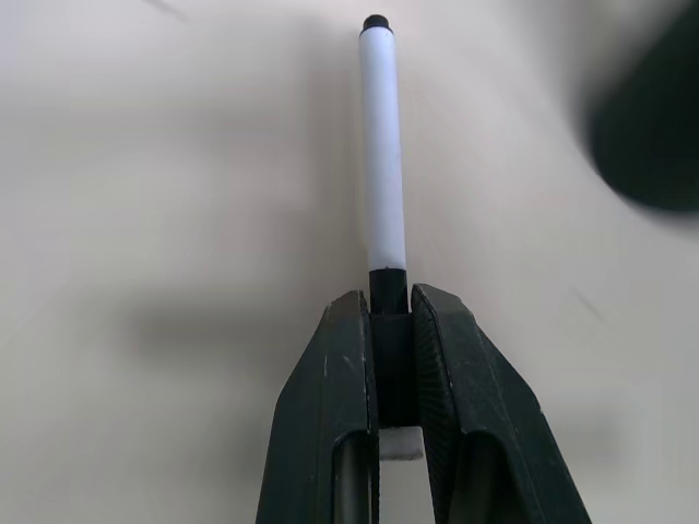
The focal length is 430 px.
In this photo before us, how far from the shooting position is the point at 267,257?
105mm

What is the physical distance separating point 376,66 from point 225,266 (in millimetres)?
59

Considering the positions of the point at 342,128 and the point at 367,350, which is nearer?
the point at 367,350

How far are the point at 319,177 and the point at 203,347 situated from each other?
5.0cm

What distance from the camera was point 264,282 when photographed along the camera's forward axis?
0.338 feet

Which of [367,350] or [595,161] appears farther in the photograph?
[595,161]

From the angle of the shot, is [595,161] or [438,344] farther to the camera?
[595,161]

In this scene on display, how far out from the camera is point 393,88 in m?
0.10

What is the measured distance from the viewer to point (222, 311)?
0.327ft

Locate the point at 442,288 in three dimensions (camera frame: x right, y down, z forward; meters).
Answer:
(0.023, 0.006, 0.106)

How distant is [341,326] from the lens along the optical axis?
0.249ft

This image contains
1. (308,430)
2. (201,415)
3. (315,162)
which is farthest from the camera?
(315,162)

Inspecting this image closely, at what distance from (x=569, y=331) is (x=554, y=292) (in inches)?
0.42

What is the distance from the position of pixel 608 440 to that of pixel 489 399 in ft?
0.20

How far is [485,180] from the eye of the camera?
0.12 metres

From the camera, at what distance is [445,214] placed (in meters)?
0.11

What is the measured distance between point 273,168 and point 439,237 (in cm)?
4.6

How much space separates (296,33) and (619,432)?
0.446 ft

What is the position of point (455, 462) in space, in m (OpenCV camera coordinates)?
(0.015, 0.028, 0.061)

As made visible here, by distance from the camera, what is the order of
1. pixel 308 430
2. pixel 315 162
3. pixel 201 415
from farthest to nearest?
pixel 315 162 > pixel 201 415 > pixel 308 430

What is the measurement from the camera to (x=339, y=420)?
0.199ft

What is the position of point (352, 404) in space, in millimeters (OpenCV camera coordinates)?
(0, 20, 62)

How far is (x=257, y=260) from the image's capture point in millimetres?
104
